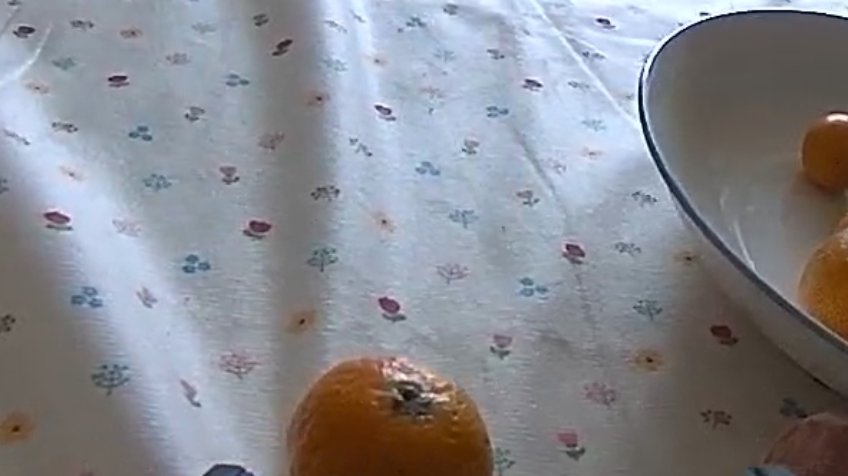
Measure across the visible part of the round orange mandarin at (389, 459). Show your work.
True span ≈ 3.8 cm
Edges: (287, 459), (494, 459)
Span in the image = 494 - 287 = 207 px
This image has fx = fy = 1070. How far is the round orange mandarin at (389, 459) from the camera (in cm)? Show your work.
Distance = focal length * true span / span in the image = 1070 * 3.8 / 207 = 19.6 cm
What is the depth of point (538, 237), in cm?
29.0
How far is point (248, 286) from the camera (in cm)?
25.5
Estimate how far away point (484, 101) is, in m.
0.35
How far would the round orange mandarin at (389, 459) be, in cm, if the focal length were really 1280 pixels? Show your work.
Distance = focal length * true span / span in the image = 1280 * 3.8 / 207 = 23.5 cm
